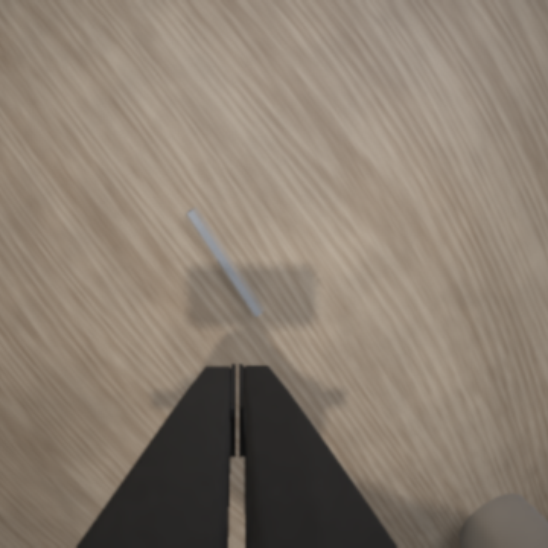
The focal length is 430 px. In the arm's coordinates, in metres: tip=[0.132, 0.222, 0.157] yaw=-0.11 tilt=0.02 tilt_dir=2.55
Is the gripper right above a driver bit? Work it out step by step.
Driver bit: at (224, 262)
Going straight down, the gripper lands at: (240, 281)
Gap right in the picture: about -0.008 m
Gap up in the picture: about 0.010 m
Picture right, in the arm's axes = (cos(yaw), sin(yaw)) = (cos(-0.11), sin(-0.11)) = (0.994, -0.110)
Picture up, in the arm's axes = (-sin(yaw), cos(yaw)) = (0.110, 0.994)
Move = gap right * picture right + gap up * picture up = -0.008 * (0.994, -0.110) + 0.010 * (0.110, 0.994) = (-0.007, 0.011) m
New position = tip + move = (0.132, 0.222) + (-0.007, 0.011) = (0.125, 0.233) m
Distance to move = sqrt((-0.007)^2 + 0.011^2) = 0.013 m
Lined up (within 0.02 m)? 0.013 < 0.02, so yes
